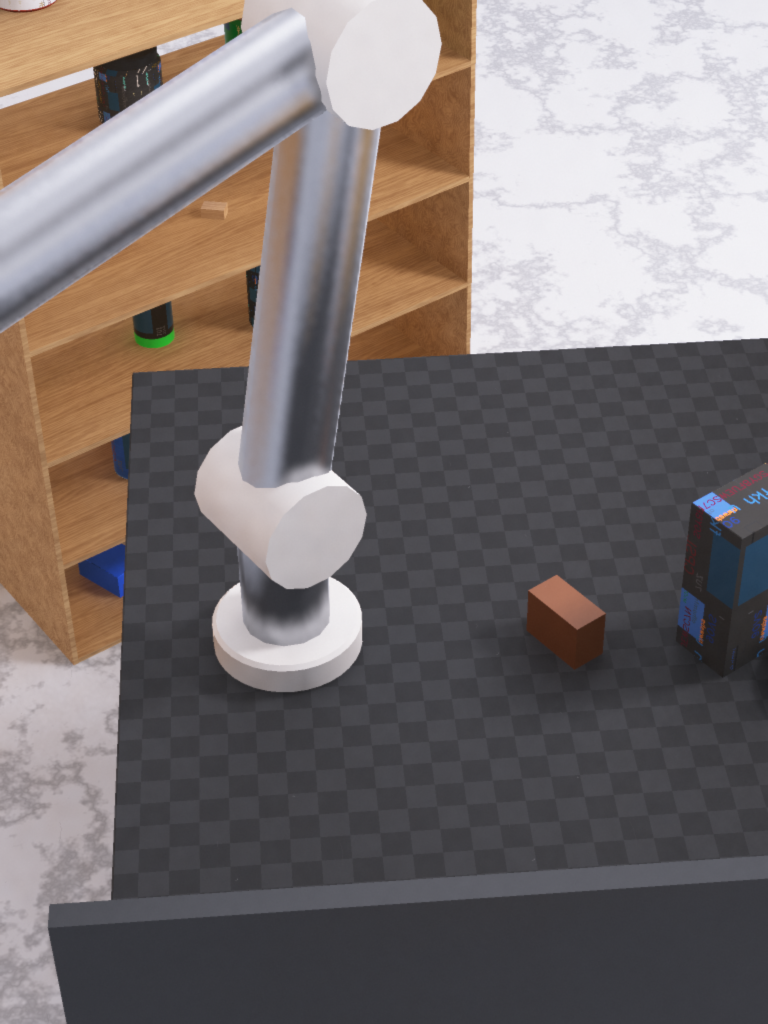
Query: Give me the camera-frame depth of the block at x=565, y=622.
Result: Roughly 1.82 meters
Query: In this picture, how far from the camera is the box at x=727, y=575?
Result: Roughly 1.75 meters
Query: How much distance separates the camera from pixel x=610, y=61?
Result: Roughly 4.13 meters
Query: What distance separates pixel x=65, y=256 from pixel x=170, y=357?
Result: Roughly 1.32 meters
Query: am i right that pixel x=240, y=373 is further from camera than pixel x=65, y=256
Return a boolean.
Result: True
